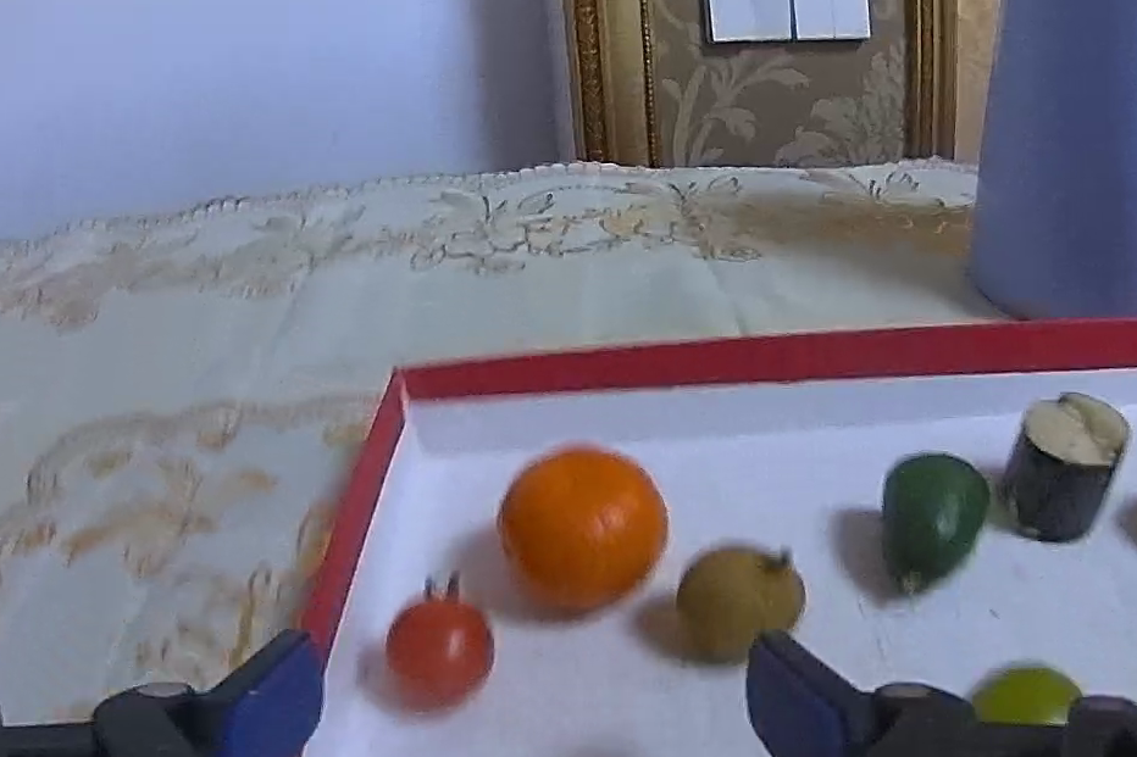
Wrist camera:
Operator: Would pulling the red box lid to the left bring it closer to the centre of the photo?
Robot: Yes.
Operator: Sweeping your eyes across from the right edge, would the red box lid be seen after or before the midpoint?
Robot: Before.
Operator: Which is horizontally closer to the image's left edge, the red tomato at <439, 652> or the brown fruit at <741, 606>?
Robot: The red tomato.
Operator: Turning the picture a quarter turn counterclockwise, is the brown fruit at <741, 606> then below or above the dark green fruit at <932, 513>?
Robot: Below.
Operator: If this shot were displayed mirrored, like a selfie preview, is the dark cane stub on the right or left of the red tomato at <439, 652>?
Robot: Left.
